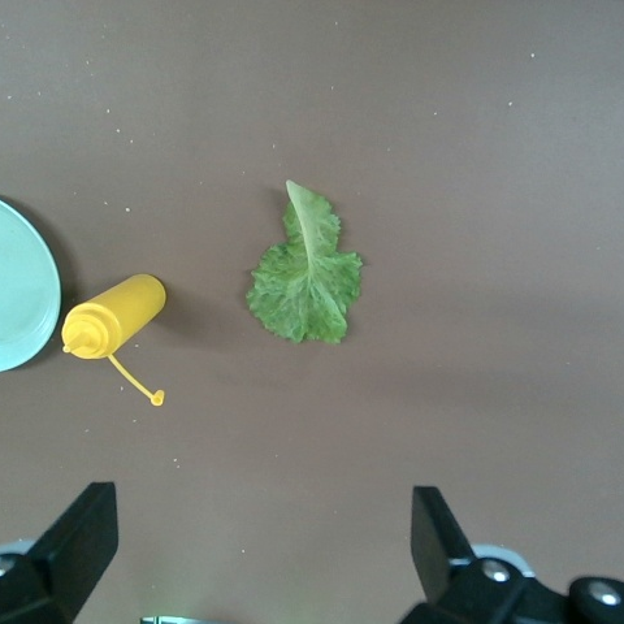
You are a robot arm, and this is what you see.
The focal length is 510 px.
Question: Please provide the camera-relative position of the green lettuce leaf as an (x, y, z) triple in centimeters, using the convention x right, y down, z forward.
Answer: [0.4, -3.2, 51.6]

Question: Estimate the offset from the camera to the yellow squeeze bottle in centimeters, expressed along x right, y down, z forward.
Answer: [-16.0, 0.8, 39.8]

